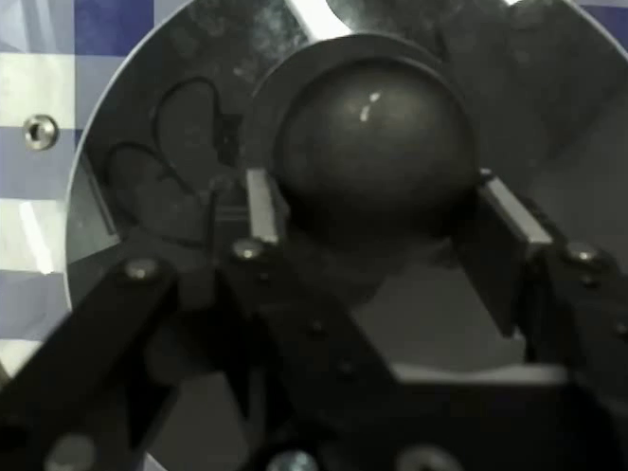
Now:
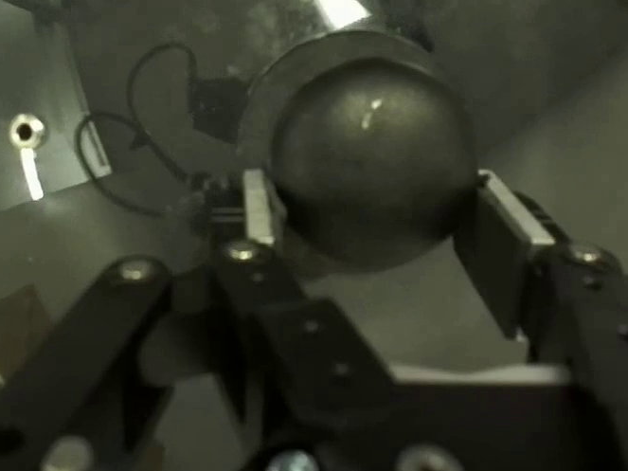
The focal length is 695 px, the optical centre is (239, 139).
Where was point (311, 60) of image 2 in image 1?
moved
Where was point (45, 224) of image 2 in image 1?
hidden
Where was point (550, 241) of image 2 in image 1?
on the gripper
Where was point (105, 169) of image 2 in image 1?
hidden
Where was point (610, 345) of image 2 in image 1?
on the gripper
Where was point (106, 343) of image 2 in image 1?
on the gripper
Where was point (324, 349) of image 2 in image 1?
on the gripper
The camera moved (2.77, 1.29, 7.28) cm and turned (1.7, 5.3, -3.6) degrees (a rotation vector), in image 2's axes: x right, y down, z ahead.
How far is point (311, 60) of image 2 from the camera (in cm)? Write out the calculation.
Match in image 1: it moved, so can't triangulate
Estimated depth ≈ 17.5 cm
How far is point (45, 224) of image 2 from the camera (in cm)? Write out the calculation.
Match in image 1: hidden, so can't triangulate
Estimated depth ≈ 21.7 cm
